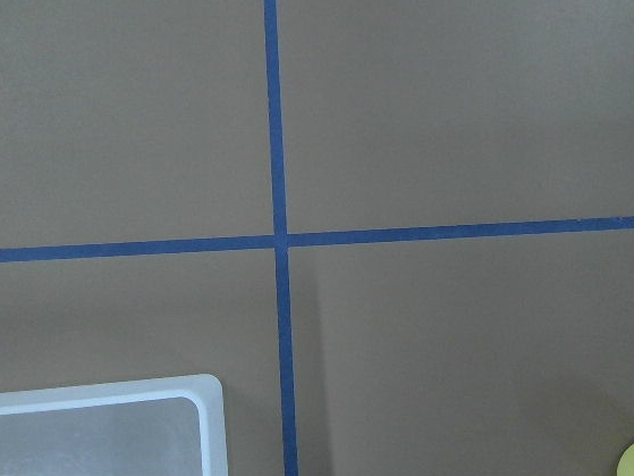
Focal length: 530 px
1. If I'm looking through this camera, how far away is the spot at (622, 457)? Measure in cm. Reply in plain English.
From the viewpoint of this photo, the spot at (622, 457) is 39.6 cm away.
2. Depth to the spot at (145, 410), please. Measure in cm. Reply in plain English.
From the lens, the spot at (145, 410) is about 39.4 cm away.
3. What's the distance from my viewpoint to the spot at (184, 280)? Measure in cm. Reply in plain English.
The spot at (184, 280) lies at roughly 40.2 cm from the camera.
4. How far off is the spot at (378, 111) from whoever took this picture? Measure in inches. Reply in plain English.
From where the picture was taken, the spot at (378, 111) is about 16.3 in away.
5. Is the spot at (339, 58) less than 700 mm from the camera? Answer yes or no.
yes
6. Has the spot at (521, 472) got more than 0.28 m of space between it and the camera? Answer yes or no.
yes
